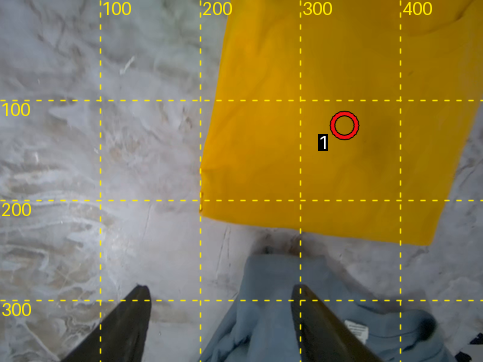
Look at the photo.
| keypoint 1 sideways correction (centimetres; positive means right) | +10.5 |
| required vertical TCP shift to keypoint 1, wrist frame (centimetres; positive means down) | -4.8 |
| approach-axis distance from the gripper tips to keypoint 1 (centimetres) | 11.6 |
